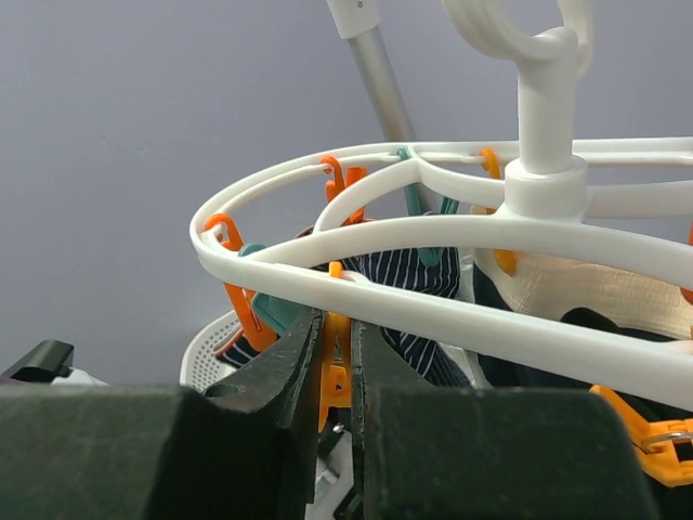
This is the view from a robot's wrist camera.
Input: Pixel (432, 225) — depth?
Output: 0.148 m
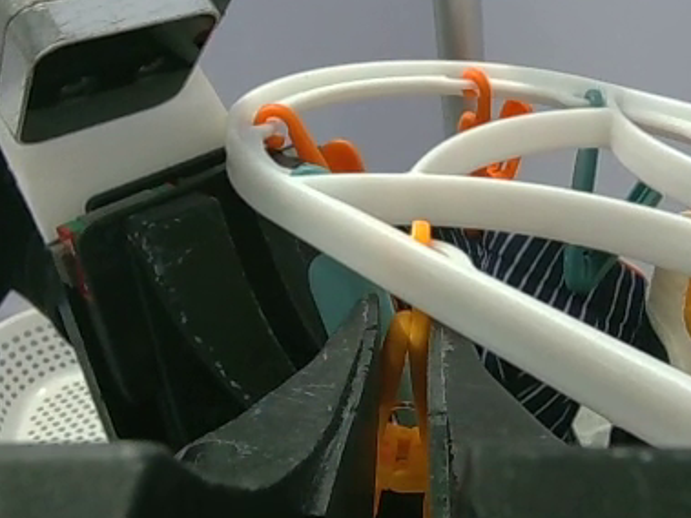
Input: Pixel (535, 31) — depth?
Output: 0.636 m
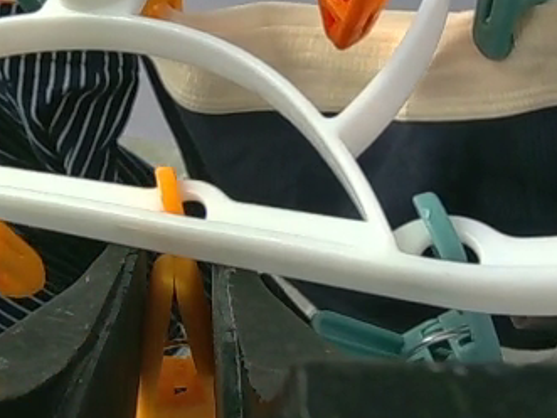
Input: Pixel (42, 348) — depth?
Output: 0.081 m
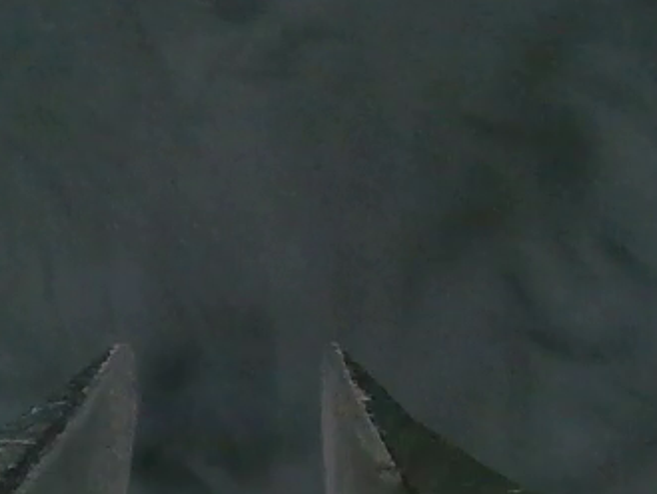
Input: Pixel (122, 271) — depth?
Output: 0.193 m
